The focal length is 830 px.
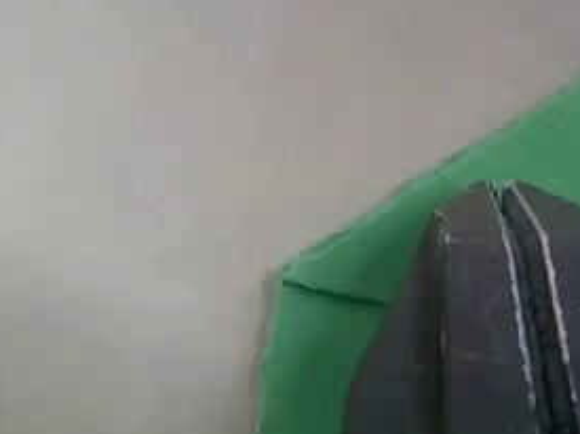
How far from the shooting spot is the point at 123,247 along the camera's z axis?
96mm

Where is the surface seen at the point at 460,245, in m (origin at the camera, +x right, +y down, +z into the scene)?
(0.016, 0.003, 0.077)

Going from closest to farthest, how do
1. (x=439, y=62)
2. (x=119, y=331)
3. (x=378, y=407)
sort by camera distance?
(x=378, y=407)
(x=119, y=331)
(x=439, y=62)

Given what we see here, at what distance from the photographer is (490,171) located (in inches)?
4.21

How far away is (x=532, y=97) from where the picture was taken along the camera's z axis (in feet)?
0.379

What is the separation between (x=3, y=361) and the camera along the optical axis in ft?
0.289

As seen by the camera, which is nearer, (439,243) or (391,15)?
(439,243)

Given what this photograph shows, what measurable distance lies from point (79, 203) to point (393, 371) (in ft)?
0.150

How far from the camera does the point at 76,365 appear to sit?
0.089m

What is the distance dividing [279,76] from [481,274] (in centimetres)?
5.0

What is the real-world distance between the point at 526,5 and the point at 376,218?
0.167 feet

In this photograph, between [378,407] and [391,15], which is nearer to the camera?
[378,407]

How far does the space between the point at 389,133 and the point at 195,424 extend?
0.045 meters

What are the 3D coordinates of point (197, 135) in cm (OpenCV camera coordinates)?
(-1.1, -1.0, 10.5)

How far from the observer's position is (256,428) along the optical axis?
8.7 cm

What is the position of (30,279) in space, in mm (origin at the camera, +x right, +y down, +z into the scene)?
(-26, 6, 93)

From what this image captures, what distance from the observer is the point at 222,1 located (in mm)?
117

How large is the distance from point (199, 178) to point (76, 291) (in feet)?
0.063

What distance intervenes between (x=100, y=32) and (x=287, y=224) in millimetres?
36

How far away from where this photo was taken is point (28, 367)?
8.8 centimetres

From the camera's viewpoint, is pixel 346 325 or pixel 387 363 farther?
pixel 346 325

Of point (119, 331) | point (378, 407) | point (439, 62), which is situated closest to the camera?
point (378, 407)

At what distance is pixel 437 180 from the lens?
105 mm
